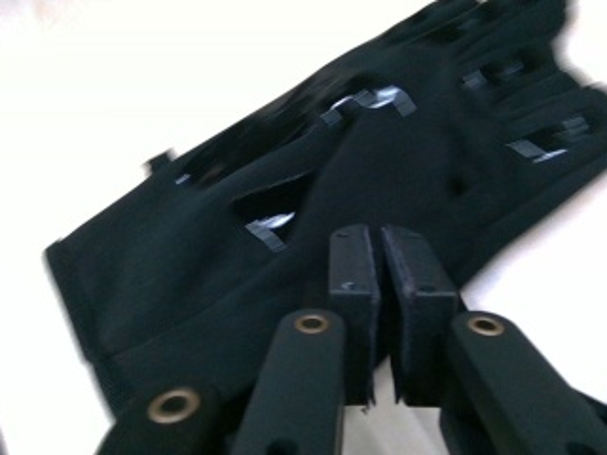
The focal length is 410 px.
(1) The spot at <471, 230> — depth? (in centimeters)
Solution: 11.8 cm.
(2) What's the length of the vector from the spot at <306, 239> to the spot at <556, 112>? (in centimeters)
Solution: 10.1 cm.
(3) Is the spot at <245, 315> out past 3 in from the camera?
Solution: Yep.
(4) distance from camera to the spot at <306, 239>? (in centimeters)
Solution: 12.8 cm.
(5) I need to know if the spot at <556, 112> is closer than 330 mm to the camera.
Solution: Yep.
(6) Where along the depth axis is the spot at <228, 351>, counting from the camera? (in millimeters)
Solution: 107 mm.
